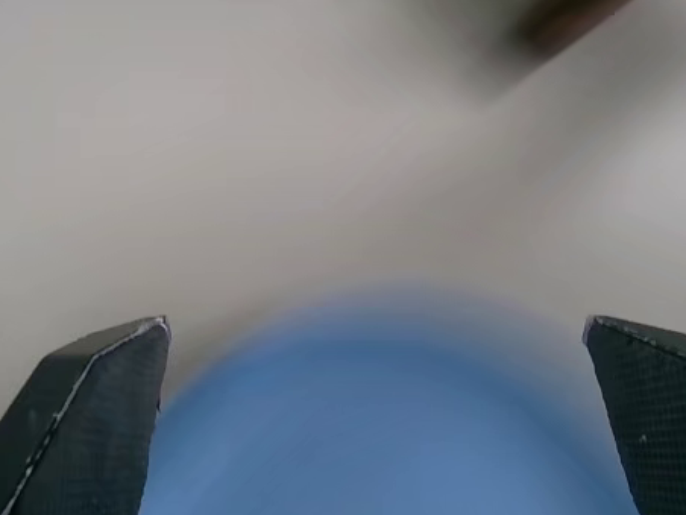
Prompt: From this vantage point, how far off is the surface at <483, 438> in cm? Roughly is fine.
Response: 20

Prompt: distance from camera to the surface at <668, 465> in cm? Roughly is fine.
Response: 8

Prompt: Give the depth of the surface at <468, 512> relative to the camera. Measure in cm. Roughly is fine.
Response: 19

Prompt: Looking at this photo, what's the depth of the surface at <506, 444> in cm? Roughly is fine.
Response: 20

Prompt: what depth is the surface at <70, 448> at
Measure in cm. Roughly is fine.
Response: 6

